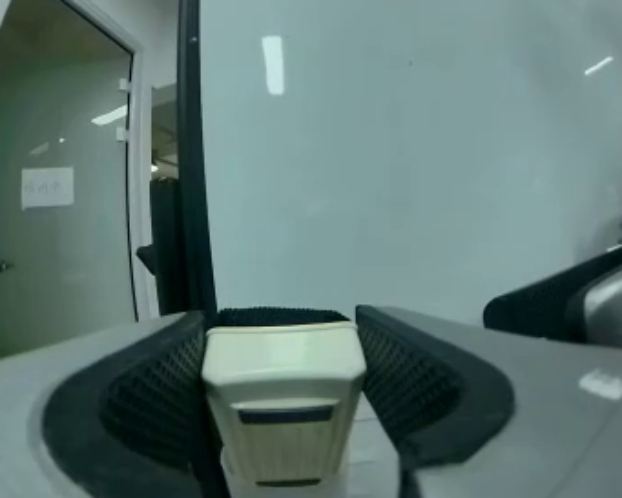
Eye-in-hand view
What distance separates the spot at 106,223 from the camera, in centimetres?

125.8 centimeters.

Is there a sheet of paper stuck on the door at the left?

Yes, a white sheet.

The spot at 181,174 — depth, in centimetres?

17.0 centimeters.

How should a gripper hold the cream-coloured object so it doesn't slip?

Grip both sides firmly and evenly.

depth from camera for the spot @ 279,420
Report lengths in centimetres.

7.9 centimeters.

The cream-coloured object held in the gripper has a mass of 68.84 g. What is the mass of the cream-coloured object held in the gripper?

The cream-coloured object has a mass of 68.84 g.

how far the spot at 68,265 from the spot @ 279,420
Report lengths in centimetres.

155.0 centimeters.

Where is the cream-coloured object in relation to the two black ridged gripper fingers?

It is between the two black gripper fingers.

